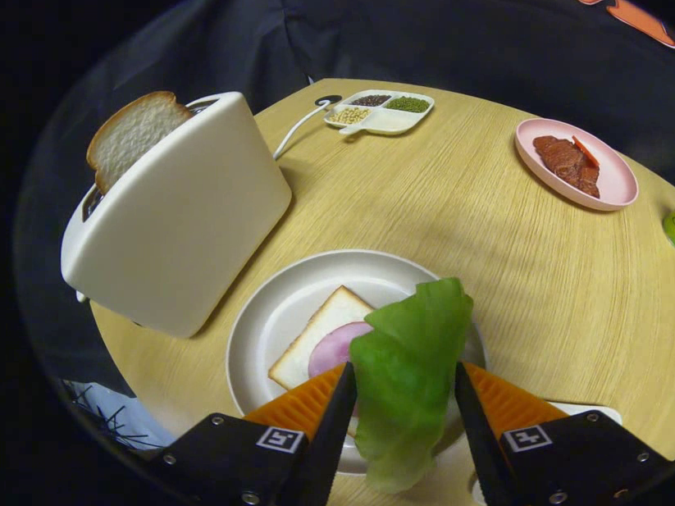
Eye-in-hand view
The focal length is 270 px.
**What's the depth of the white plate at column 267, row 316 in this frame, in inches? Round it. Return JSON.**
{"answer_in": 9}

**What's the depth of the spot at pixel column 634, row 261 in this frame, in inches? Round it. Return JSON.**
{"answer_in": 6}

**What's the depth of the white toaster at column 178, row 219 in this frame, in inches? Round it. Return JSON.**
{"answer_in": 7}

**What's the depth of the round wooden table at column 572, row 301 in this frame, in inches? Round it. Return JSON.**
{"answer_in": 7}

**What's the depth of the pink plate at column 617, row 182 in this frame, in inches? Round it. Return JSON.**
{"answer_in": 8}

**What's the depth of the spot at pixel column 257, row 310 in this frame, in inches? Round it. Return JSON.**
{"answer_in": 8}

